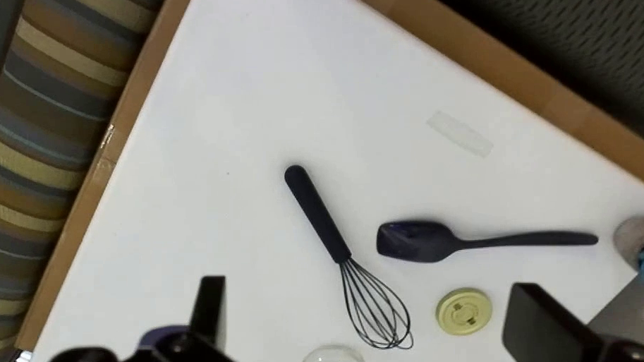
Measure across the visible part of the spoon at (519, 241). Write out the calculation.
Physical size: about 24.8 cm
Endpoints: (377, 241), (597, 241)
Apparent size = 597 - 377 = 220 px
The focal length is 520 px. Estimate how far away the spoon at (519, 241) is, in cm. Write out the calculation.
Depth = focal length * physical size / apparent size = 520 * 24.8 / 220 = 58.6 cm
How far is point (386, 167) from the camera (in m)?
0.554
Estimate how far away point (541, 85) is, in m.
0.543
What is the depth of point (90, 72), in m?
0.557
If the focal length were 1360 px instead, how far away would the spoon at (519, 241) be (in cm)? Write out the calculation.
Depth = focal length * physical size / apparent size = 1360 * 24.8 / 220 = 153.3 cm
